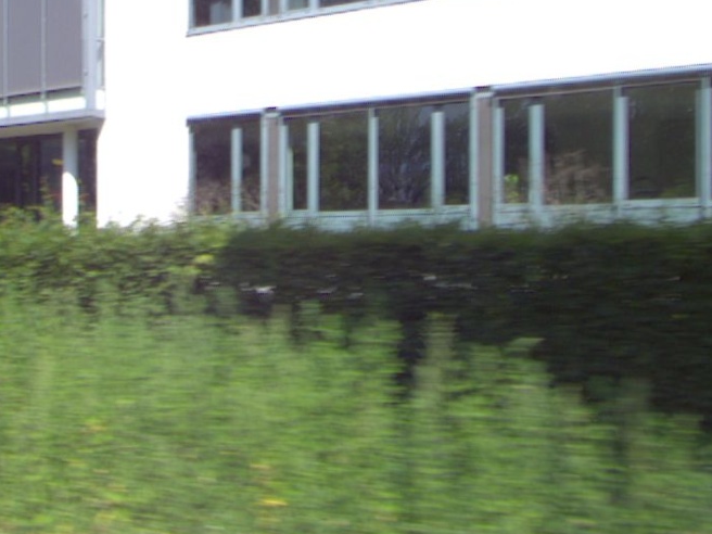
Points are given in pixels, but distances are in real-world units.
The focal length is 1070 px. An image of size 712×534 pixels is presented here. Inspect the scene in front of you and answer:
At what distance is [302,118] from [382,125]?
3371 millimetres

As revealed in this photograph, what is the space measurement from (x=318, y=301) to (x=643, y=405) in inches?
109

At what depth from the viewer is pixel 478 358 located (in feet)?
29.8

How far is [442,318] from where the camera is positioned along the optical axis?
9210 millimetres

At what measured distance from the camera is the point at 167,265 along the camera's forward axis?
409 inches

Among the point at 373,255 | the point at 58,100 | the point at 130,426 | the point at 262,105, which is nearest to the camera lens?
the point at 130,426

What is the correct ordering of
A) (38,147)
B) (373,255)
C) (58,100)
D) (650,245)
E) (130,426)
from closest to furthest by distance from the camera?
(130,426)
(650,245)
(373,255)
(58,100)
(38,147)

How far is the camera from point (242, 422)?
5.02 m

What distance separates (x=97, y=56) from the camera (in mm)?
20972

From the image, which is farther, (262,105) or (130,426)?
(262,105)

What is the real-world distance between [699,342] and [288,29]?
1216cm

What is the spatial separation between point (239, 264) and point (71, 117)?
39.3ft

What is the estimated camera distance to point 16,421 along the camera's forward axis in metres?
5.44

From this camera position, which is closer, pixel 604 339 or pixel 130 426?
pixel 130 426

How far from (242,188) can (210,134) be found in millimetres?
1233

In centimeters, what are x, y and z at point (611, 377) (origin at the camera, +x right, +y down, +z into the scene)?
(185, 79, 848)

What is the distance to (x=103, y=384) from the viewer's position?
5.28 meters

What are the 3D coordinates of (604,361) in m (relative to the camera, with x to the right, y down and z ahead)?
(1.80, 0.68, 8.51)

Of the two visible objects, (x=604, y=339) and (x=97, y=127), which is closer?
(x=604, y=339)

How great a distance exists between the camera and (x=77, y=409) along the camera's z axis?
5846 millimetres

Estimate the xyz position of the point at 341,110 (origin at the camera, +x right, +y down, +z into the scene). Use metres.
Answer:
(-0.30, -2.58, 18.48)

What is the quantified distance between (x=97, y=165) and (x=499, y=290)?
1382cm

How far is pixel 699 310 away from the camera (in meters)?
8.27
